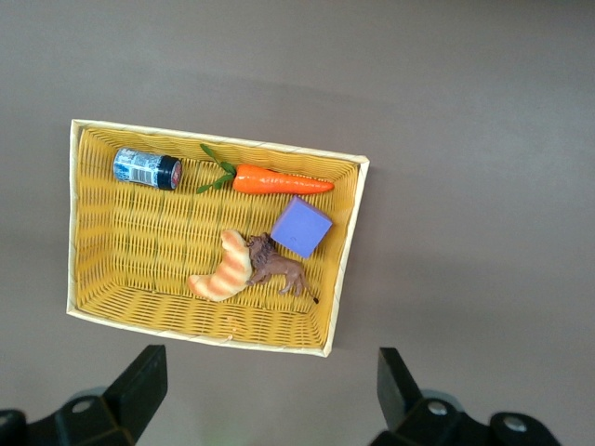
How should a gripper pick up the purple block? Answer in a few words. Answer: Grip two opposite sides gently
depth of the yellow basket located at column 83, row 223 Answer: The yellow basket located at column 83, row 223 sits 0.506 m from the camera.
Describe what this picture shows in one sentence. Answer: A yellow woven basket on a grey surface holds a carrot, a purple block, a brown lion figure, a crescent-shaped bread-like item and a small blue container with a dark lid, with two black gripper fingers at the bottom of the view.
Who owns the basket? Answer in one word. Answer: Unknown
